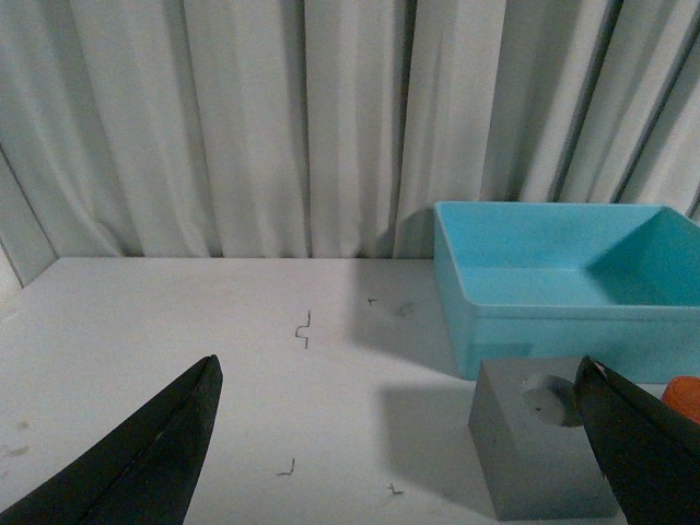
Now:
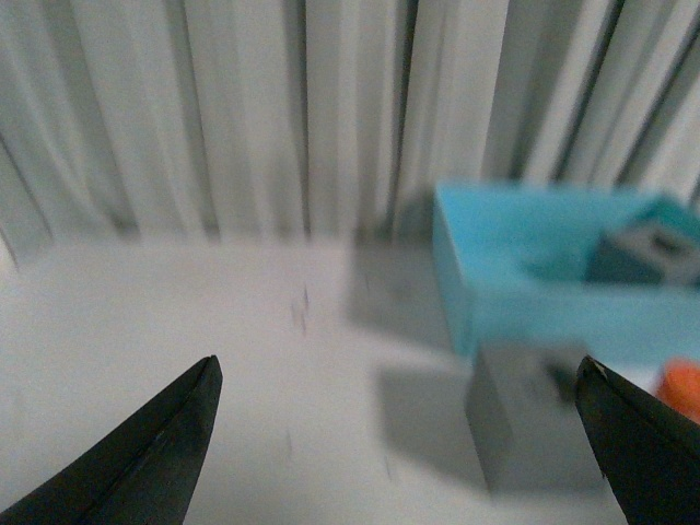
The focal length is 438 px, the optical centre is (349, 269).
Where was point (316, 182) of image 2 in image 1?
[317, 199]
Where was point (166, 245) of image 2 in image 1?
[167, 263]
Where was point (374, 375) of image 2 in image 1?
[377, 394]
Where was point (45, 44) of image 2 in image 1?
[50, 66]
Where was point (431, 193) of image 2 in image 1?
[431, 211]
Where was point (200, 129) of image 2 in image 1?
[202, 148]
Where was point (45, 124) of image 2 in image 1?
[49, 143]
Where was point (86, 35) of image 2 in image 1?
[91, 57]
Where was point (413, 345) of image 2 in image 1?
[416, 363]
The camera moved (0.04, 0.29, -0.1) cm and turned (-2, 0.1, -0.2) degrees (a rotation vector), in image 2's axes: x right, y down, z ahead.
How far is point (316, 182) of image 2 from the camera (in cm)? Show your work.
Match in image 1: (317, 199)
Lens distortion: small
With the camera's turn undone = (317, 199) rotated by (2, -0.1, 0.2) degrees = (316, 183)
Disparity in y = 183 - 182 = 1 px, too small to triangulate
Estimated depth ≈ 59.1 cm
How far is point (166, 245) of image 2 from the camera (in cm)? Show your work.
Match in image 1: (167, 263)
Lens distortion: small
With the camera's turn undone = (167, 263) rotated by (2, -0.1, 0.2) degrees = (166, 247)
Disparity in y = 247 - 245 = 2 px, too small to triangulate
Estimated depth ≈ 63.5 cm
